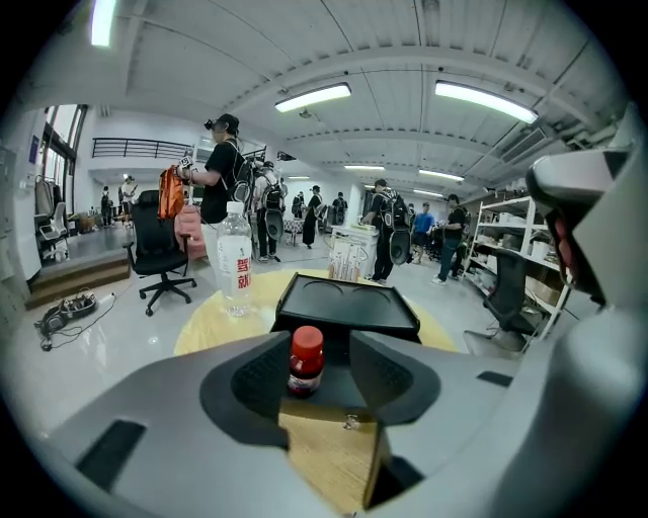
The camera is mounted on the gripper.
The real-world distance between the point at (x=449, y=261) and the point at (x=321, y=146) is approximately 4.28 m.
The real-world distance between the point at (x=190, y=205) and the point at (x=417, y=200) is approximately 6.14 m.
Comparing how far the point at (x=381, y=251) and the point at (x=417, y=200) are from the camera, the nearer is the point at (x=381, y=251).
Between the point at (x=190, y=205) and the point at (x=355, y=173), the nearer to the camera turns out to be the point at (x=190, y=205).
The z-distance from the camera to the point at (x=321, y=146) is 3.74 m.
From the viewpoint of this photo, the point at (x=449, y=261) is 2.51 m away.
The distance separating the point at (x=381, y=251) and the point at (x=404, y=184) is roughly 4.05 m.
